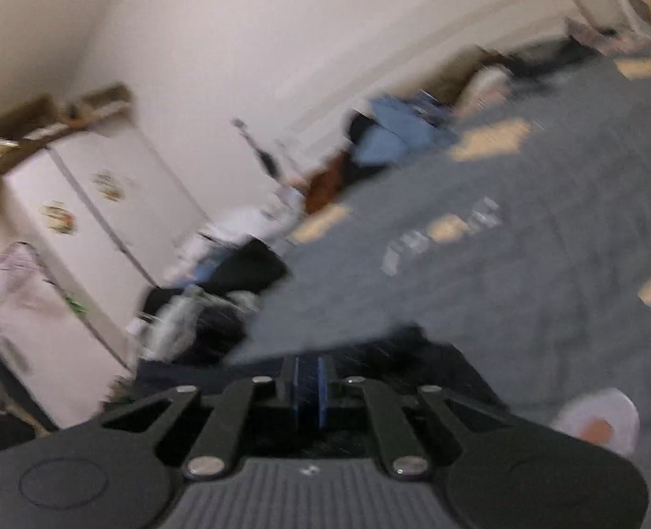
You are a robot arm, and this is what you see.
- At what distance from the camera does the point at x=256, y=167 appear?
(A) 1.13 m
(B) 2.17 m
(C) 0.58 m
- (B) 2.17 m
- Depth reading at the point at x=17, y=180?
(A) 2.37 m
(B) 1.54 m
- (B) 1.54 m
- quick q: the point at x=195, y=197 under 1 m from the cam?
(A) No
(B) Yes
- (A) No
